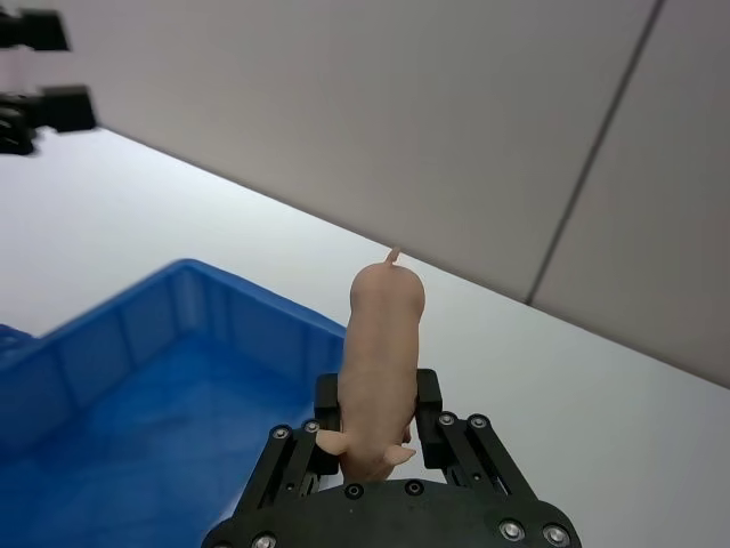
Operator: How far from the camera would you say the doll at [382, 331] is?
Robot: It's about 163 millimeters away.
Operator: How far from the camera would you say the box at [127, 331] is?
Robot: It's about 332 millimeters away.
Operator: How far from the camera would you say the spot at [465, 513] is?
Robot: It's about 104 millimeters away.
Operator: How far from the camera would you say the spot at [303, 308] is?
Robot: It's about 336 millimeters away.
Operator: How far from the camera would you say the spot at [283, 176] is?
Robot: It's about 610 millimeters away.
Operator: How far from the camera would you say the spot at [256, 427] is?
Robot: It's about 329 millimeters away.
